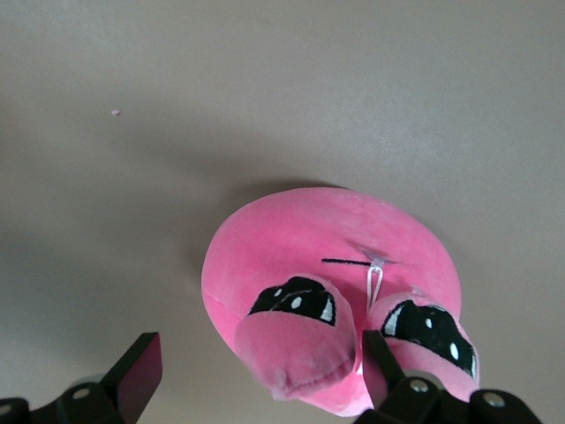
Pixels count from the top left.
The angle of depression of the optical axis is 77 deg.
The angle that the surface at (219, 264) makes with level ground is 55 deg.
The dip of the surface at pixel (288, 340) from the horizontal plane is 55 deg.
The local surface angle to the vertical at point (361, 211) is 18 deg.
